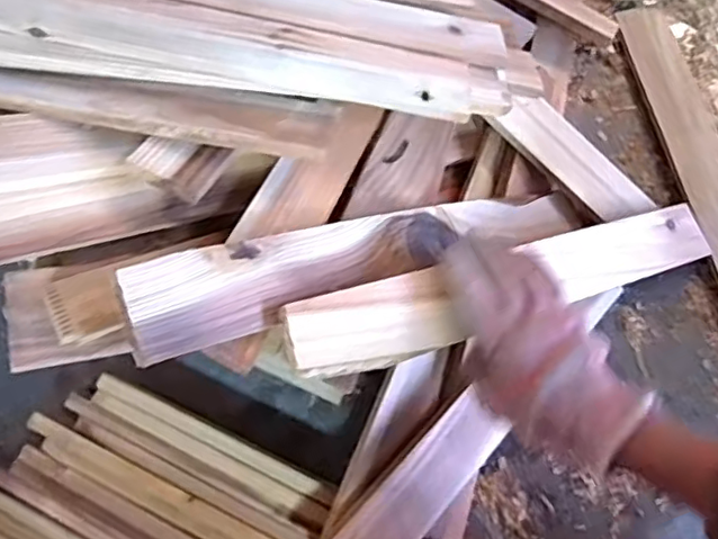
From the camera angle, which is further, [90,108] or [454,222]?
[454,222]

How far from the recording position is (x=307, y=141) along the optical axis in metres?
0.49

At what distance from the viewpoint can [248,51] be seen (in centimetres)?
51.0

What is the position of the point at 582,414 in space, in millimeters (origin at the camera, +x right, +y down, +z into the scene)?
(151, 95, 454)

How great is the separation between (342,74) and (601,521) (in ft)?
1.59

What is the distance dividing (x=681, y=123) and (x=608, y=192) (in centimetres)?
14.1

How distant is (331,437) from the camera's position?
2.268 ft

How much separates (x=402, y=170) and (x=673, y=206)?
315mm

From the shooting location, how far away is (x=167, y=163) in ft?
1.60

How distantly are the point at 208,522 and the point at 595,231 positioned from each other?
449mm

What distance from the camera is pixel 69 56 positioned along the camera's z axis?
0.49m

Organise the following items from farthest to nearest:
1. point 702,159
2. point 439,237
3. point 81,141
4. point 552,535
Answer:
1. point 702,159
2. point 552,535
3. point 439,237
4. point 81,141

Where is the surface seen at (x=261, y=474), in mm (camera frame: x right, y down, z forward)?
(-90, 184, 629)

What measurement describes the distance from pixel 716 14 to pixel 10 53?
803 millimetres

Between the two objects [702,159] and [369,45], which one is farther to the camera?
[702,159]

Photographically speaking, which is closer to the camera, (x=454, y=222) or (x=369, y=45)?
(x=369, y=45)

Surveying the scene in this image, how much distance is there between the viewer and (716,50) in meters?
0.78

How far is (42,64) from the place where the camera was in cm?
49.0

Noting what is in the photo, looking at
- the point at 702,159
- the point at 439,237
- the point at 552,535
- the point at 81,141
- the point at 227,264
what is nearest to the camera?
the point at 227,264

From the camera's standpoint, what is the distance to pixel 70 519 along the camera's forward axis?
62.4 cm

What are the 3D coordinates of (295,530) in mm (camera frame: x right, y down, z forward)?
(-56, 227, 612)

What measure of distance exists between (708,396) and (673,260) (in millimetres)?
139

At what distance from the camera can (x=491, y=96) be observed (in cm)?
54.4
